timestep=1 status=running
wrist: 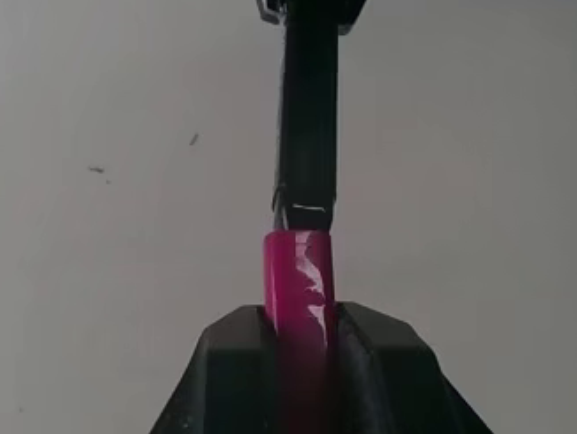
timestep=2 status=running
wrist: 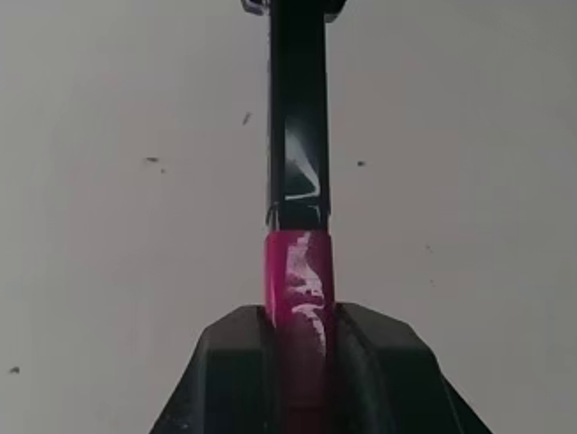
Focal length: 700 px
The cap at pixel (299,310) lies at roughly 9.6 centimetres from the camera.
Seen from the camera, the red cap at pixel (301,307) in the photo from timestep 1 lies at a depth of 9.6 centimetres.
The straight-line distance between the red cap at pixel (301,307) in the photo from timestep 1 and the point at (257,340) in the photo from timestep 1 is 1.7 centimetres.
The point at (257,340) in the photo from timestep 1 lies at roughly 8.0 centimetres from the camera.
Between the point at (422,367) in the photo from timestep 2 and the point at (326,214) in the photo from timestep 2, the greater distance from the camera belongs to the point at (326,214) in the photo from timestep 2.
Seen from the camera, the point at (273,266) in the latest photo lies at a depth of 10.0 centimetres.
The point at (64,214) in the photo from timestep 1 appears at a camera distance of 22.0 centimetres.
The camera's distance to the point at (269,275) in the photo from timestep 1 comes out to 9.8 centimetres.
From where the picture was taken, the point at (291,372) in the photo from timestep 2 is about 9.3 centimetres away.
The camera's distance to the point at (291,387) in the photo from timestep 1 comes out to 9.0 centimetres.
